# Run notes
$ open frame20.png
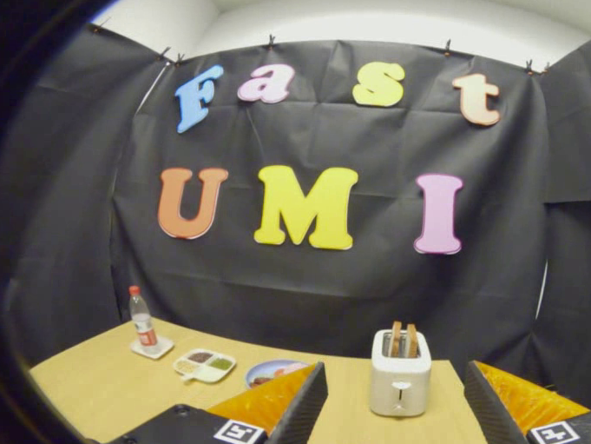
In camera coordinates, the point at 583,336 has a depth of 42.4 cm.
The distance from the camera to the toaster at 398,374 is 42.1 cm.
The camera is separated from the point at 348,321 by 88.5 cm.
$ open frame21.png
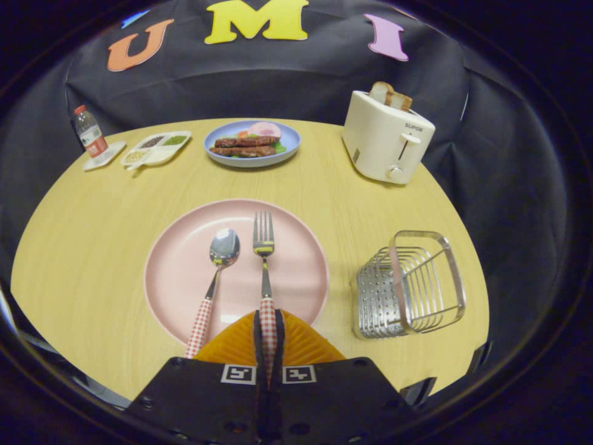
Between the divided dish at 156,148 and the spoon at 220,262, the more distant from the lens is the divided dish.
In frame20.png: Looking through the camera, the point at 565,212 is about 63.1 cm away.
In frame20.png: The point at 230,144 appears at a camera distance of 105.7 cm.
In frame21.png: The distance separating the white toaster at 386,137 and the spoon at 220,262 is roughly 32.8 cm.
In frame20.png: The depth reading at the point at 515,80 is 79.7 cm.
